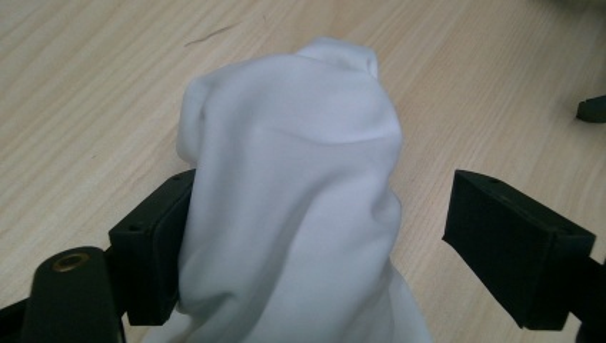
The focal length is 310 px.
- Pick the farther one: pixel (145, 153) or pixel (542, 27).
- pixel (542, 27)
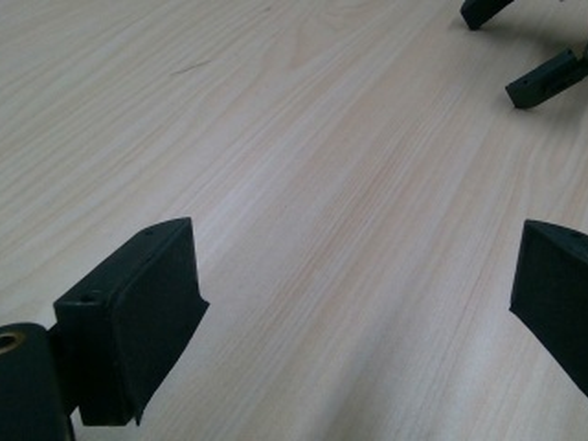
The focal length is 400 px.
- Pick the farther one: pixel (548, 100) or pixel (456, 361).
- pixel (548, 100)
